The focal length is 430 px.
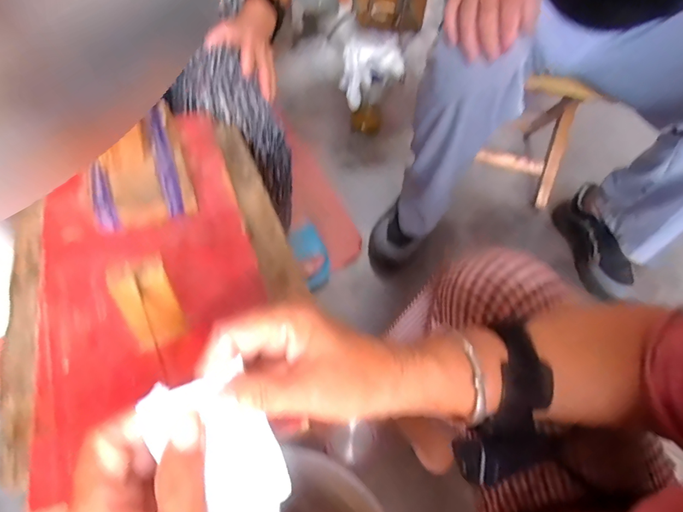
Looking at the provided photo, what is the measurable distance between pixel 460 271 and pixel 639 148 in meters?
0.781

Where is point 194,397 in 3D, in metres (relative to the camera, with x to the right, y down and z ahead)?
(-0.073, 0.071, 0.215)

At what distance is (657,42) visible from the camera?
2.231ft

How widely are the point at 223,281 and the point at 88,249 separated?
0.121 m

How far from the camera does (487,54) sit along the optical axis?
0.560 meters

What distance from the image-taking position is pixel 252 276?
36.4cm

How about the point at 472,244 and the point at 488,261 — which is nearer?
the point at 488,261

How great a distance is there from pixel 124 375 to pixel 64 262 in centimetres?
12.2

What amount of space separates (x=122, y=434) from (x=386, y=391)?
13.5 centimetres

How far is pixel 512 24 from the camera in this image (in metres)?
0.547

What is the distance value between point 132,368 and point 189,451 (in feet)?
0.438

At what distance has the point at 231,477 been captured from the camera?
0.233 m

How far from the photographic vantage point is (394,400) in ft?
0.813

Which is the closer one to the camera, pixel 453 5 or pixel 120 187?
pixel 120 187

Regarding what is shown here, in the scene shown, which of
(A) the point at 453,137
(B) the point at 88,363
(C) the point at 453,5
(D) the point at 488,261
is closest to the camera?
(B) the point at 88,363

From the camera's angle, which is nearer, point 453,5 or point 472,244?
point 453,5

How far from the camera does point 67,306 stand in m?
0.335

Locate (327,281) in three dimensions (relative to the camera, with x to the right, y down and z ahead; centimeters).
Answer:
(-2.8, 5.2, 86.6)

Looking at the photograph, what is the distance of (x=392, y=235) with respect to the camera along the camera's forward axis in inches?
36.09

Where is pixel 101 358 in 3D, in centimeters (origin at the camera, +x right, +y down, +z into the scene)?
(-17.3, 7.4, 31.1)

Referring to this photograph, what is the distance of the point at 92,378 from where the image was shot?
302mm

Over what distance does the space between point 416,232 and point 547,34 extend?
1.379 feet

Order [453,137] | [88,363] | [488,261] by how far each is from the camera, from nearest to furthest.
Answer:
[88,363]
[488,261]
[453,137]
